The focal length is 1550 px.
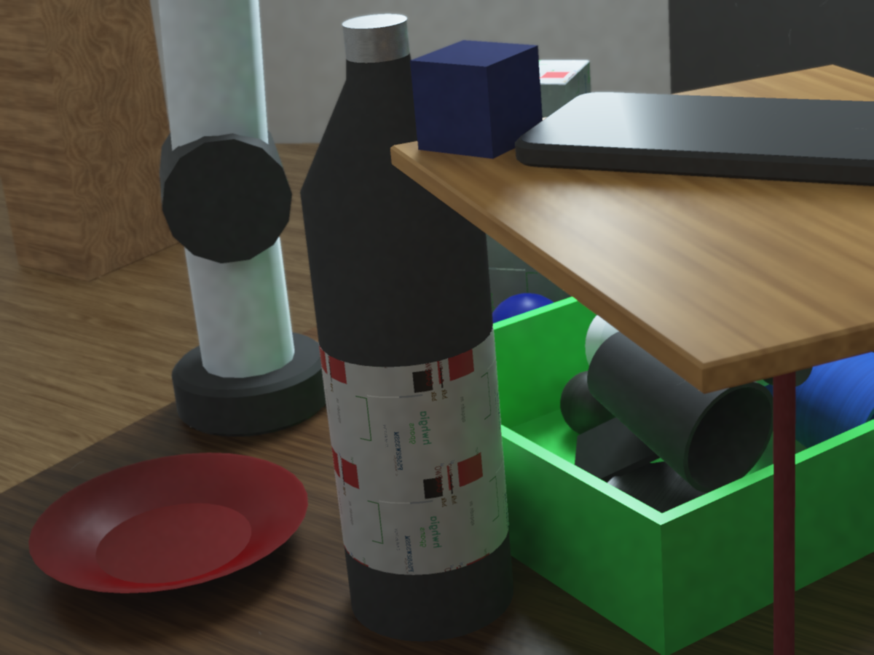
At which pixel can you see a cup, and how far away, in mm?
(679,413), 798 mm

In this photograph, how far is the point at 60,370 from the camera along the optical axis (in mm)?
2840

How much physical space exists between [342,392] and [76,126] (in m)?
2.554

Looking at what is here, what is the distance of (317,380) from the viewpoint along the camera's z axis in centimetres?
104.6

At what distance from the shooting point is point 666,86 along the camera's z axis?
3.827 m

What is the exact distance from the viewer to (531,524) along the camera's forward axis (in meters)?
0.836

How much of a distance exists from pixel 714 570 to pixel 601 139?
32.5 cm

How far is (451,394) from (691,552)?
5.54 inches

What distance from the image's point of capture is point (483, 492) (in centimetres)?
77.6

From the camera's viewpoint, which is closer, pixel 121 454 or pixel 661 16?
pixel 121 454

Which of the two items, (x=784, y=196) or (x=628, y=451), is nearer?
(x=784, y=196)

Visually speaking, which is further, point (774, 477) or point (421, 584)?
point (421, 584)

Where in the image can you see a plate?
(168, 522)

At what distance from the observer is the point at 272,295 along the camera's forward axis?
1.028 meters

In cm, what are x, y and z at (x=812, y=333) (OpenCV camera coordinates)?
(9.0, 0.1, 37.2)

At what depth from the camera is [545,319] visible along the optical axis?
996 mm

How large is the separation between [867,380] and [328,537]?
31.9 centimetres

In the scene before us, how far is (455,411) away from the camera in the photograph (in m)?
0.750

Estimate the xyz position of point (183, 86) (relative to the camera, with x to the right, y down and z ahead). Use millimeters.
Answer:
(-158, -151, 967)
